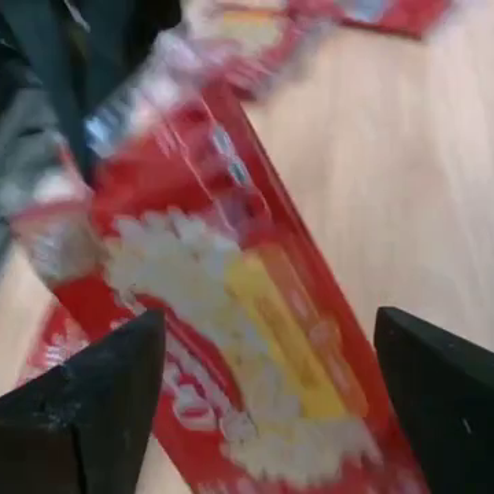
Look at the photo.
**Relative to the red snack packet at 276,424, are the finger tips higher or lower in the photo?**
higher

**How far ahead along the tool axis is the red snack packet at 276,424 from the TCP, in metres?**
0.019

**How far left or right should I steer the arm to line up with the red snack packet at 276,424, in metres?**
0.006 right

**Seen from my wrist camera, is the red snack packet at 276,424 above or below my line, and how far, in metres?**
0.048 down

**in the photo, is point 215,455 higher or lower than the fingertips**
lower

